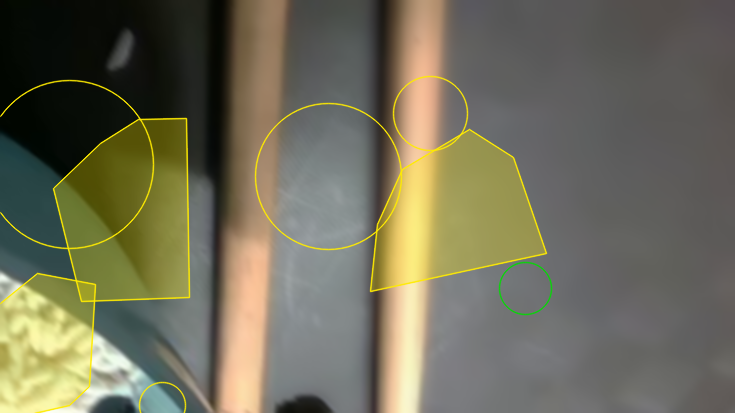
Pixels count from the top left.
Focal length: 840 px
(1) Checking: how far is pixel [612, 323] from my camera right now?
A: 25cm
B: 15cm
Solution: B
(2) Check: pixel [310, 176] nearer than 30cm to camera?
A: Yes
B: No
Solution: A
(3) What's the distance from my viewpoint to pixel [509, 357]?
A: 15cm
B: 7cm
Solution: A
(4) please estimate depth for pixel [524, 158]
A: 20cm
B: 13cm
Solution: B
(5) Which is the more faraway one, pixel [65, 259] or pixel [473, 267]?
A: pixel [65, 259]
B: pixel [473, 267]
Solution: B
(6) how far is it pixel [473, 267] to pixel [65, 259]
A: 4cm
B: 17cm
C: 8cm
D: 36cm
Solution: C
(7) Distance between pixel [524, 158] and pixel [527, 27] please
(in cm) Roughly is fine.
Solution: 2cm
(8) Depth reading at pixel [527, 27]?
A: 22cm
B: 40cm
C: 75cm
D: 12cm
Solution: D
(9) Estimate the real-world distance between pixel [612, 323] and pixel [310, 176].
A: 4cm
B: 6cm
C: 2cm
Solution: B
